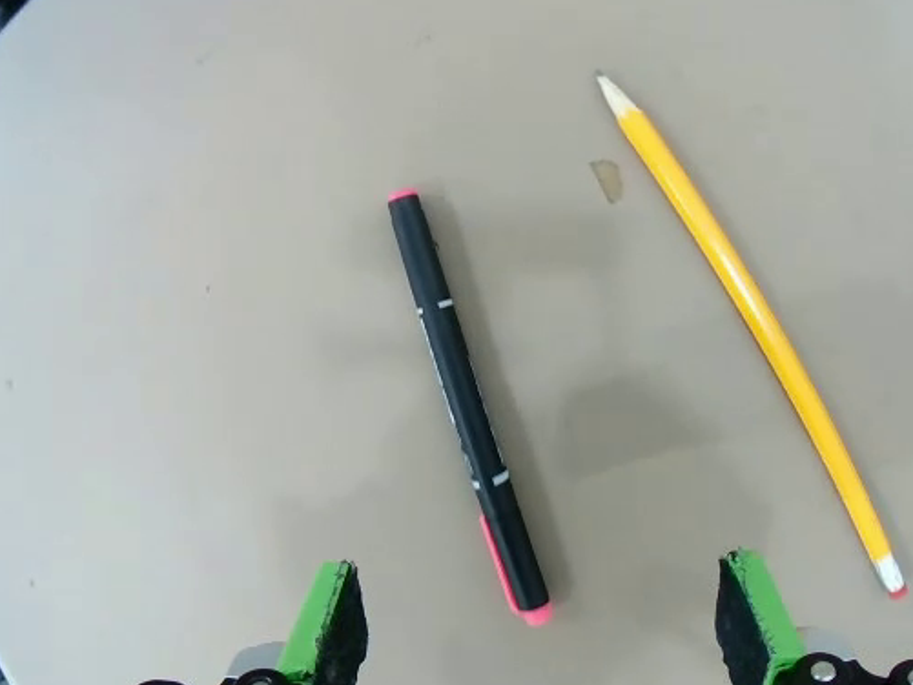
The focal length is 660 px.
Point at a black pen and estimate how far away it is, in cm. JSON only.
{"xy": [467, 405], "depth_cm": 18.4}
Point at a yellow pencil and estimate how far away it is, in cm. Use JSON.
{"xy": [748, 303], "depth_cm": 17.2}
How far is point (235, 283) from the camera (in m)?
0.20
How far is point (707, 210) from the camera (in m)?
0.17
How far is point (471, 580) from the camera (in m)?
0.20
